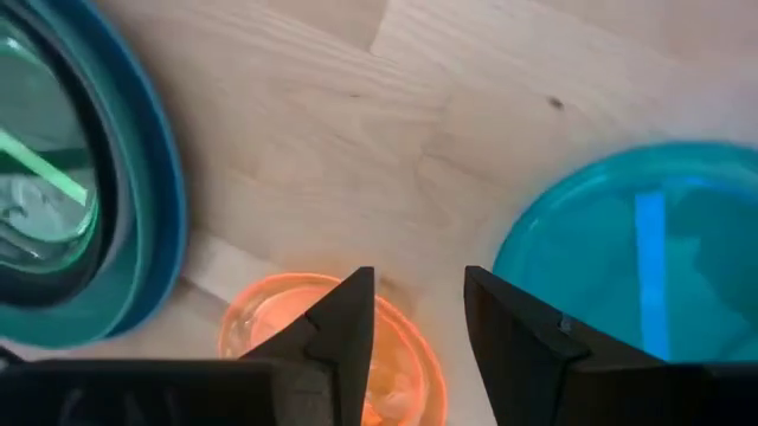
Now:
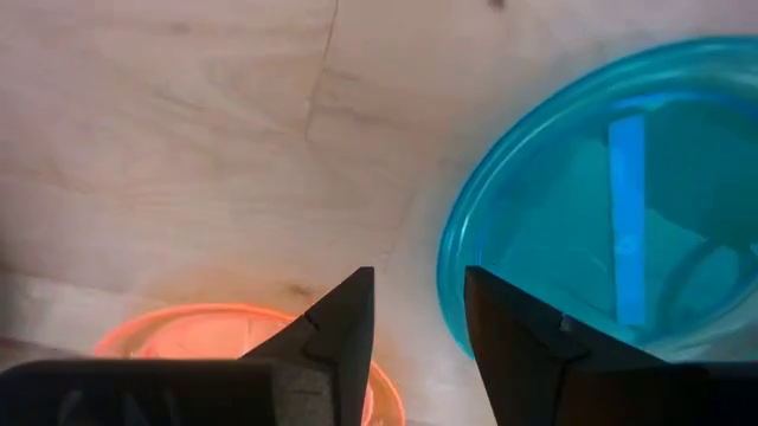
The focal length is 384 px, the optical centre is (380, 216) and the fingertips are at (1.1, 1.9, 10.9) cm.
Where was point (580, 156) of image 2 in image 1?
[611, 214]
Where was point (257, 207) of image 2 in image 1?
[372, 214]
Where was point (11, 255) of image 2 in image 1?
[210, 219]
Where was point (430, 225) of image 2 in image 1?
[488, 248]
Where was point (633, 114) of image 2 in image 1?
[655, 189]
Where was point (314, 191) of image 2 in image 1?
[412, 209]
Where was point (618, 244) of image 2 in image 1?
[643, 291]
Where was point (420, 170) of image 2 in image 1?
[486, 206]
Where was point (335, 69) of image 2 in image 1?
[443, 131]
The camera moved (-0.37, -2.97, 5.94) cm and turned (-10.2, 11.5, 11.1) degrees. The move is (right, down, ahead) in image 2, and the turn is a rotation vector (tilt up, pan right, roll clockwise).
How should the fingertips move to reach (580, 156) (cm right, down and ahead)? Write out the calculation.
Match in image 1: (611, 214)
Lens distortion: small
Without the rotation = (611, 214) rotated by (10.2, -11.5, -11.1) degrees = (510, 114)
Parallax in x = 510 − 580 = -70 px
Pixels from centre = 510 − 380 = 130 px
Depth = (focal length × move right − pixels from centre × move ahead) ÷ parallax = (384 × (-0.37) − 130 × 5.94) ÷ (-70) = (-142.08 − 772.2) ÷ (-70) = -914.28 ÷ (-70) = 13.1 cm
Right of the camera = (x − centre x) × depth ÷ focal length = (580 − 380) × 13.1 ÷ 384 = 6.8 cm
Down from the camera = (y − centre y) × depth ÷ focal length = (156 − 216) × 13.1 ÷ 384 = -2.0 cm
Offset = (right, down, depth) − fingertips = (6.8, -2.0, 13.1) − (1.1, 1.9, 10.9) = (5.7, -3.9, 2.2) cm
Between the fingers? no
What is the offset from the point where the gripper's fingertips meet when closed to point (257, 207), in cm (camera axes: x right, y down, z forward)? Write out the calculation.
Match in image 1: (372, 214)
Lens distortion: small
Without the rotation = (372, 214) rotated by (10.2, -11.5, -11.1) degrees = (286, 153)
Parallax in y = 153 − 207 = -54 px
Pixels from centre = 153 − 216 = -63 px
Depth = (focal length × move down − pixels from centre × move ahead) ÷ parallax = (384 × (-2.97) − (-63) × 5.94) ÷ (-54) = (-1140.48 − (-374.22)) ÷ (-54) = -766.26 ÷ (-54) = 14.2 cm
Right of the camera = (x − centre x) × depth ÷ focal length = (257 − 380) × 14.2 ÷ 384 = -4.5 cm
Down from the camera = (y − centre y) × depth ÷ focal length = (207 − 216) × 14.2 ÷ 384 = -0.3 cm
Offset = (right, down, depth) − fingertips = (-4.5, -0.3, 14.2) − (1.1, 1.9, 10.9) = (-5.6, -2.2, 3.3) cm
Between the fingers? no
